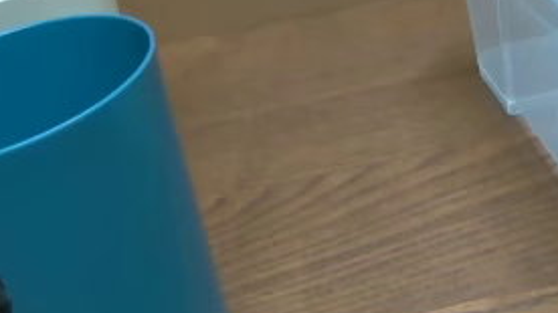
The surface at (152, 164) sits 20.0 cm from the camera.
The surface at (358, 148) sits 42.0 cm from the camera.
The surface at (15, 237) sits 18.3 cm from the camera.
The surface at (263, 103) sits 49.2 cm from the camera.
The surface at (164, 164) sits 20.8 cm from the camera.
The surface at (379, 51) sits 51.8 cm from the camera.
